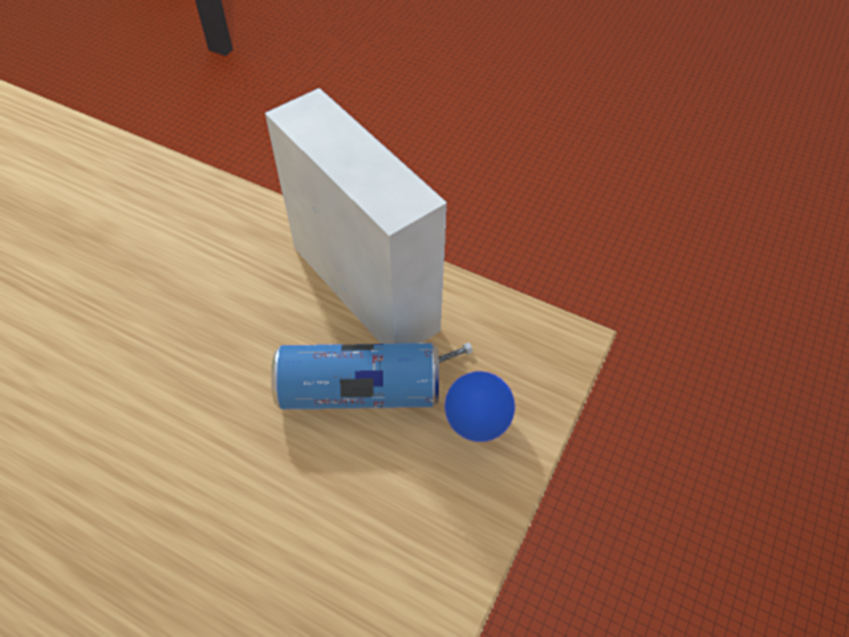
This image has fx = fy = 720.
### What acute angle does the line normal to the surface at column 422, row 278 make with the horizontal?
0°

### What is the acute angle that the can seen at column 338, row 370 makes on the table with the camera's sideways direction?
1°

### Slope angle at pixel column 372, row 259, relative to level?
90°

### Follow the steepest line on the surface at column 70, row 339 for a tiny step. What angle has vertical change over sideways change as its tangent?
0°

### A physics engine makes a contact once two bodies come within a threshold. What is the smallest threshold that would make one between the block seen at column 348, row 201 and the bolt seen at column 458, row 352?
2 cm

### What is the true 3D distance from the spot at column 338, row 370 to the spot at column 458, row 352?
12 cm

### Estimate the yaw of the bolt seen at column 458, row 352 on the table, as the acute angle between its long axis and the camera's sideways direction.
25°

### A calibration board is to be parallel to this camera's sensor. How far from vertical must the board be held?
55°

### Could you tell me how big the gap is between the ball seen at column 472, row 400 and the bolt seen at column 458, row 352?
4 cm

